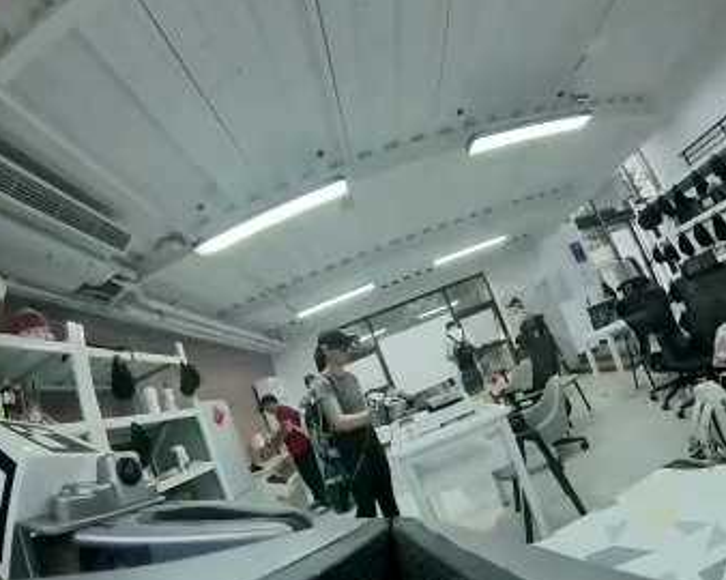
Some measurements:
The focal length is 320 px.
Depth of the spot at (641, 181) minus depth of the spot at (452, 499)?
Roughly 436 centimetres.
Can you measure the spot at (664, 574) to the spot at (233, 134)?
Roughly 270 centimetres.
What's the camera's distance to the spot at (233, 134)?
Roughly 211 centimetres.
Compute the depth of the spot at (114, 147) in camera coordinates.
Roughly 176 centimetres.
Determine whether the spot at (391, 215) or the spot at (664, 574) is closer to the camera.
The spot at (664, 574).
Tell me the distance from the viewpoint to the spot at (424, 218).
Roughly 427 centimetres.
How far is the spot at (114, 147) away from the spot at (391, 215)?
Roughly 286 centimetres.
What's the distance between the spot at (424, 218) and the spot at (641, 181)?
Roughly 680 centimetres.
